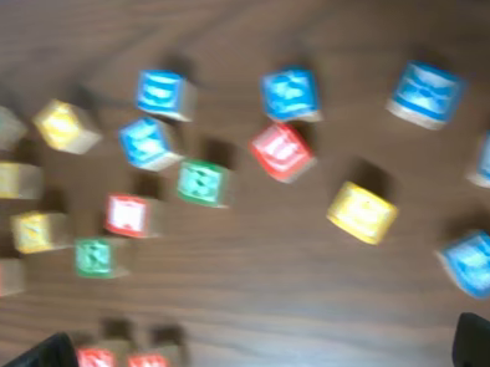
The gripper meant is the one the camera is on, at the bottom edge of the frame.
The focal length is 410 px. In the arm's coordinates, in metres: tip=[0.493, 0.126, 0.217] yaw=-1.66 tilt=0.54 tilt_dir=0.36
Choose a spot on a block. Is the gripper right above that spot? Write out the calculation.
Block: at (361, 213)
Going straight down, the gripper lands at: (327, 273)
Offset right in the image ≈ 0.025 m
Offset up in the image ≈ 0.044 m
Image right, in the arm's axes = (cos(yaw), sin(yaw)) = (cos(-1.66), sin(-1.66)) = (-0.089, -0.996)
Image up, in the arm's axes = (-sin(yaw), cos(yaw)) = (0.996, -0.089)
Move = offset right · image right + offset up · image up = 0.025 · (-0.089, -0.996) + 0.044 · (0.996, -0.089) = (0.042, -0.029) m
Target = tip + move = (0.493, 0.126) + (0.042, -0.029) = (0.535, 0.097) m
Length of the move = √(0.042² + (-0.029)²) = 0.051 m
Lined up (within 0.02 m)? 0.051 ≥ 0.02, so no
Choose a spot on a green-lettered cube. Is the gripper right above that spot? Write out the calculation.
Green-lettered cube: at (203, 181)
Going straight down, the gripper lands at: (327, 273)
Offset right in the image ≈ -0.090 m
Offset up in the image ≈ 0.069 m
Image right, in the arm's axes = (cos(yaw), sin(yaw)) = (cos(-1.66), sin(-1.66)) = (-0.089, -0.996)
Image up, in the arm's axes = (-sin(yaw), cos(yaw)) = (0.996, -0.089)
Move = offset right · image right + offset up · image up = -0.090 · (-0.089, -0.996) + 0.069 · (0.996, -0.089) = (0.077, 0.083) m
Target = tip + move = (0.493, 0.126) + (0.077, 0.083) = (0.570, 0.209) m
Length of the move = √(0.077² + 0.083²) = 0.113 m
Lined up (within 0.02 m)? 0.113 ≥ 0.02, so no
